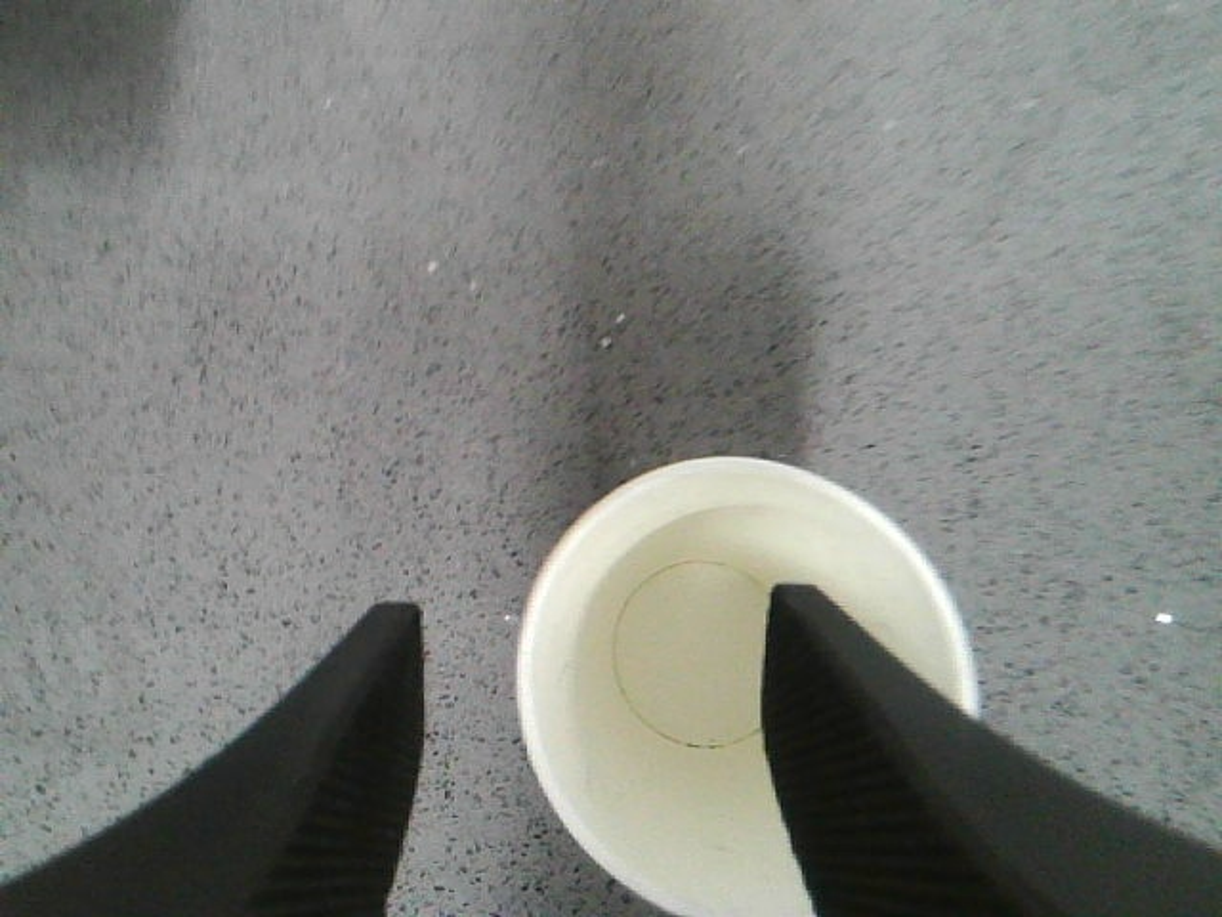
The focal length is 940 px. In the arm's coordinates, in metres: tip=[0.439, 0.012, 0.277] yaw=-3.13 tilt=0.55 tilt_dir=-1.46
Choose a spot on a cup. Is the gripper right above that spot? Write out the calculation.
Cup: at (646, 610)
Where the gripper would land: (610, 610)
Offset right in the image ≈ 0.011 m
Offset up in the image ≈ -0.001 m
Image right, in the arm's axes = (cos(yaw), sin(yaw)) = (cos(-3.13), sin(-3.13)) = (-1.000, -0.012)
Image up, in the arm's axes = (-sin(yaw), cos(yaw)) = (0.012, -1.000)
Move = offset right · image right + offset up · image up = 0.011 · (-1.000, -0.012) + (-0.001) · (0.012, -1.000) = (-0.011, 0.001) m
New position = tip + move = (0.439, 0.012) + (-0.011, 0.001) = (0.428, 0.013) m
Distance to move = √((-0.011)² + 0.001²) = 0.011 m
Lined up (within 0.02 m)? 0.011 < 0.02, so yes
